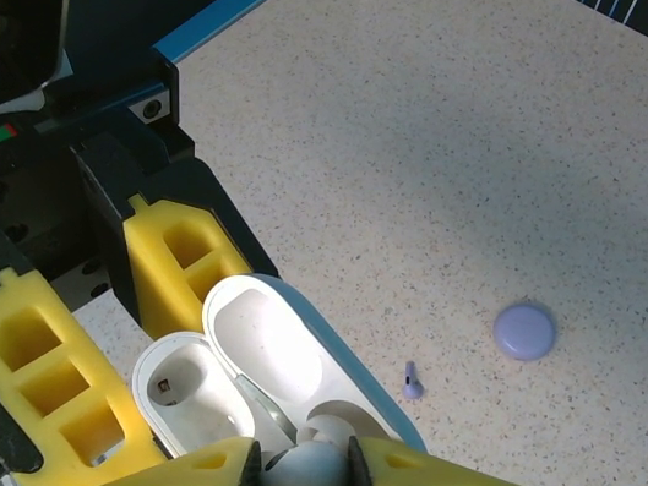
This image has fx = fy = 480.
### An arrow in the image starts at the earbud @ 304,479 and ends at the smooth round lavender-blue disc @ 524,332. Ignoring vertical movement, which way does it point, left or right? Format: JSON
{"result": "right"}

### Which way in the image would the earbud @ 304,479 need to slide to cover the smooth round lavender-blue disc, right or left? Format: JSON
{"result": "right"}

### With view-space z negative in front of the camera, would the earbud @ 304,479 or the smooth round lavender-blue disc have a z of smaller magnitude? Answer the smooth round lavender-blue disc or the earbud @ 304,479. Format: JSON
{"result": "the earbud"}

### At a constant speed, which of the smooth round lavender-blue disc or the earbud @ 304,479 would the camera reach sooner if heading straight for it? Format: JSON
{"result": "the earbud"}

